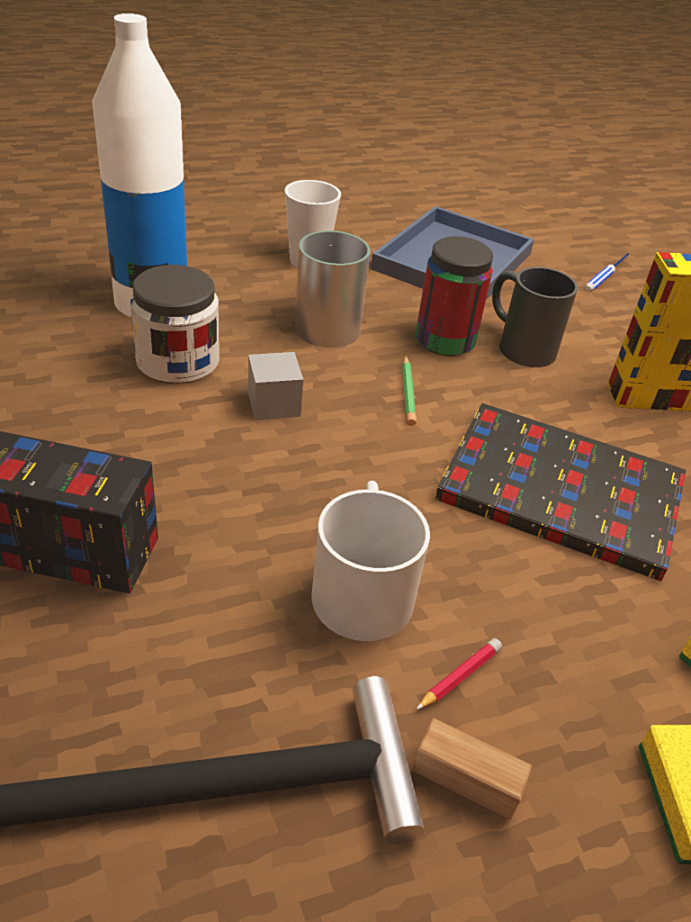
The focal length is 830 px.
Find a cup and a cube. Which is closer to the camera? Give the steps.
Cup: at (309, 212), depth ≈ 102.8 cm
Cube: at (274, 385), depth ≈ 82.7 cm
Compare the depths: 82.7 < 102.8
Answer: cube
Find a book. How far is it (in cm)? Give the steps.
Location: (567, 490)
Endpoints: (458, 448), (674, 525)
Size in the image = √((674 − 458)² + (525 − 448)²) = 229 px
Physical size ≈ 21.3 cm
Distance from the camera = focal length × physical size ÷ size in the image = 830 × 21.3 ÷ 229 = 77.2 cm
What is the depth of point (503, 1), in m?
2.303
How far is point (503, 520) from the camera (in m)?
0.768
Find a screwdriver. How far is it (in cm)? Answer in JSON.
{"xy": [602, 275], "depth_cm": 112.6}
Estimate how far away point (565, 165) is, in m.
1.444
